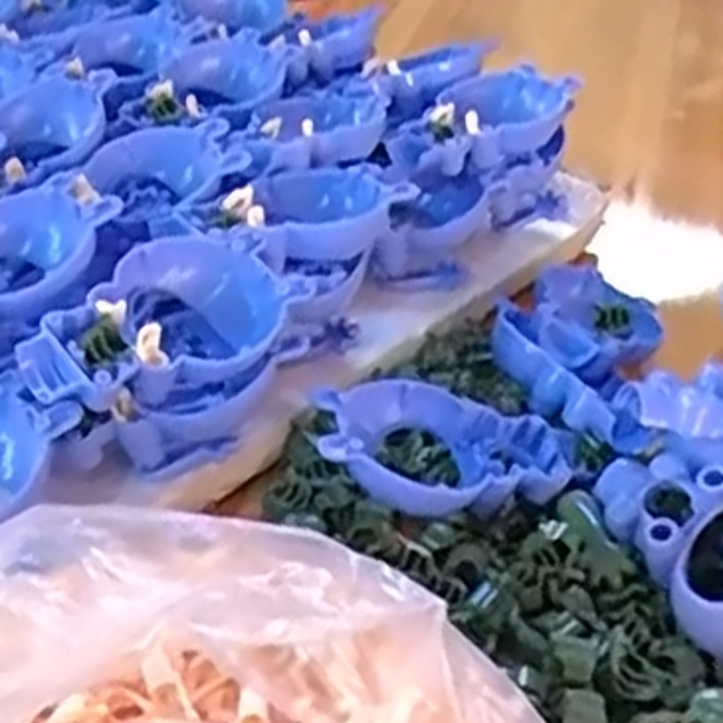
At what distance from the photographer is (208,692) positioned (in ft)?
1.069

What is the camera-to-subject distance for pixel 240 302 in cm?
41.9

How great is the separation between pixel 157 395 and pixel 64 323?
0.039 m

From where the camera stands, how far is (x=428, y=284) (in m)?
0.538

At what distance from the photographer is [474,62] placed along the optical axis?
2.000 ft

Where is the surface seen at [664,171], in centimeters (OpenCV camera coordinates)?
(18.5, -11.6, 72.2)

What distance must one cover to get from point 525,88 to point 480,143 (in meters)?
0.059

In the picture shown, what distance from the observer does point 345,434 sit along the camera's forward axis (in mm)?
412

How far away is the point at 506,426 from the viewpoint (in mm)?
446

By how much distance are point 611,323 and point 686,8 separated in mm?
534

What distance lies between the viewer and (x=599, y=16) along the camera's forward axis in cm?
94.3

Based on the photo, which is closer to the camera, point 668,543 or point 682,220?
point 668,543

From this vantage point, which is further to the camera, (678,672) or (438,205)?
(438,205)

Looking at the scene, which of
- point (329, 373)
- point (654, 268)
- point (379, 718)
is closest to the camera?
point (379, 718)

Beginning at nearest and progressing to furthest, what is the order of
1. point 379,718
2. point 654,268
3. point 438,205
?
point 379,718 → point 438,205 → point 654,268

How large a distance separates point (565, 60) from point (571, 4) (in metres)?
0.143

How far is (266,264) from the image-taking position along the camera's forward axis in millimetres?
433

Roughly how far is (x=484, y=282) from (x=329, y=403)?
14.6cm

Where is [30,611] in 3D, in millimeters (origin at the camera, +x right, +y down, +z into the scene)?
(-74, 55, 257)

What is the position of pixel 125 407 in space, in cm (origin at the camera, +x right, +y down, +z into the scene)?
(-8.1, 1.6, 39.6)

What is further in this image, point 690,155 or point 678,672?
point 690,155

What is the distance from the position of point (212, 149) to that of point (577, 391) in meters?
0.178

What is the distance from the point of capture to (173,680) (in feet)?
1.052
